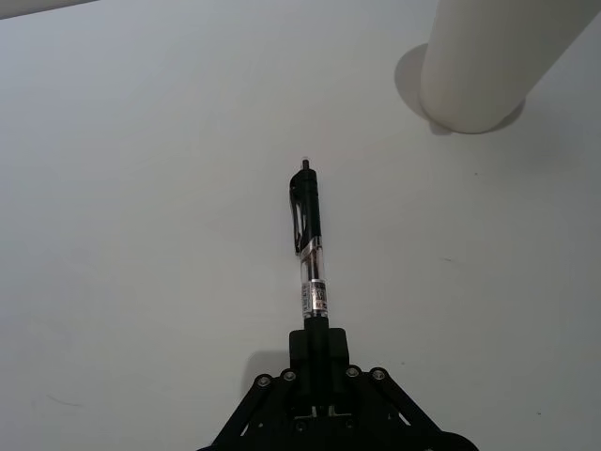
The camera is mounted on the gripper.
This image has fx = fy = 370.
Pixel [500, 116] — depth (mm)? Leave out the unit.
224
What depth would a depth sensor at the camera report for the pen holder at [493, 66] (mm)? Leave out the unit.
188
For pixel [295, 58] and the bare table at [142, 188], whose distance to the camera is larger?
pixel [295, 58]
How far away from the viewer does pixel [213, 349] sit (mm)? Leave out the unit.
162
Estimate the true distance between the pen holder at [493, 66] and the bare table at [142, 188]. (in mm) Leave out the unit.
190
From the camera, how far is pixel [582, 147] (mm)? Leave out the unit.
231
